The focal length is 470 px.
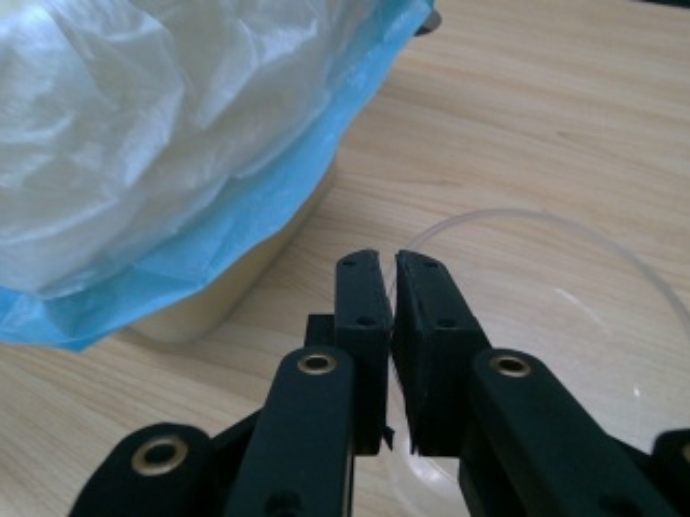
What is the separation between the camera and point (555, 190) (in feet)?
0.814

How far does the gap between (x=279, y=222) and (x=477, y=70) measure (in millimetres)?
230

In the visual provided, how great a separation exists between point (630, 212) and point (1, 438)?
1.001 ft

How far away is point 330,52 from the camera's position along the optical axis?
0.526ft

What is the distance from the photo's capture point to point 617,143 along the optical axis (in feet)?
0.872

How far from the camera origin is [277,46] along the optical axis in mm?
131

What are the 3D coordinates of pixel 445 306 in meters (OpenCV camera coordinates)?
(0.018, 0.009, 0.083)

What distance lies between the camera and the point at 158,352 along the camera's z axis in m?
0.207

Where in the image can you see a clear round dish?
(583, 324)

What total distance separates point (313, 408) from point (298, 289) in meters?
0.161

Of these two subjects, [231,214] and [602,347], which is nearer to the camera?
[231,214]

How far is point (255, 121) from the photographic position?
13.9 centimetres

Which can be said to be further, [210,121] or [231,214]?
[231,214]

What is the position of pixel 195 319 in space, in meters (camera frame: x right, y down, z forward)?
(-0.062, 0.026, 0.195)

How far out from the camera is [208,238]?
5.35 inches

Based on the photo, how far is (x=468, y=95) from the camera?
297 mm

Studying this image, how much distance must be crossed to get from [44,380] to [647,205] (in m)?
0.300

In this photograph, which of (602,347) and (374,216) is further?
(374,216)
